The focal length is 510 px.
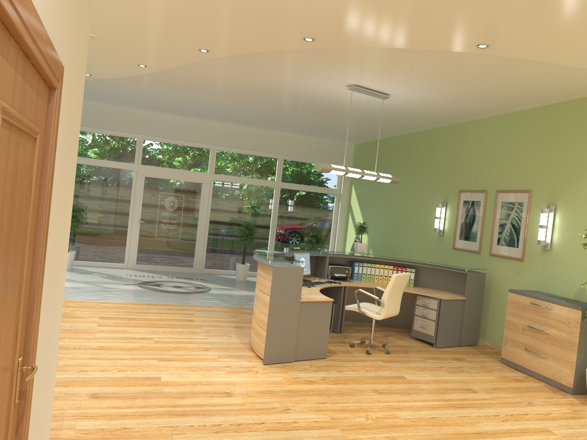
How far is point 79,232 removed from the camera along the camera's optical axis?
1100cm

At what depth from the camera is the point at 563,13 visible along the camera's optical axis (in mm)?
3736

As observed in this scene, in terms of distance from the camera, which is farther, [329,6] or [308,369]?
[308,369]

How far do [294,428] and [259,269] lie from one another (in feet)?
7.70

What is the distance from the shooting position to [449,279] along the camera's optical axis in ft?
25.6

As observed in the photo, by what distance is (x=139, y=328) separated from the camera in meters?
6.44

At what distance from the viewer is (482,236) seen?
312 inches

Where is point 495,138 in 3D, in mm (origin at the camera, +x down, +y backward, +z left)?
(-1256, -7870, -3128)

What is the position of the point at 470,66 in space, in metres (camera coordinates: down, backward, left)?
(-1.71, -5.65, -1.97)

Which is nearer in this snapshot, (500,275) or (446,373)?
(446,373)

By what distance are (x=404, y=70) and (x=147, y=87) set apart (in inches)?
180

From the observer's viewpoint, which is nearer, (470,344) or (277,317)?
(277,317)

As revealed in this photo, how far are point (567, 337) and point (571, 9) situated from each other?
145 inches

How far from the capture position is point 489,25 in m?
4.10

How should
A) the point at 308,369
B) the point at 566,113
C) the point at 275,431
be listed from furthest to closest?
the point at 566,113 → the point at 308,369 → the point at 275,431

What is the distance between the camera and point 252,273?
12.2 metres

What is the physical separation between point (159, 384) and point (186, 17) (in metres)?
3.35

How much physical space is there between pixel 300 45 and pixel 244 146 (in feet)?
22.7

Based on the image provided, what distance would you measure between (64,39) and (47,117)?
358 millimetres

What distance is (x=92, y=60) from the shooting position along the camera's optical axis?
21.6 feet

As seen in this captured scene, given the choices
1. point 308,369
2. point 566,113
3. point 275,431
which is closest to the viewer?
point 275,431

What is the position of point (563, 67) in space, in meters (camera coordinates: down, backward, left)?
(-1.61, -5.37, -2.86)

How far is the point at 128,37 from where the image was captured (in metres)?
5.44
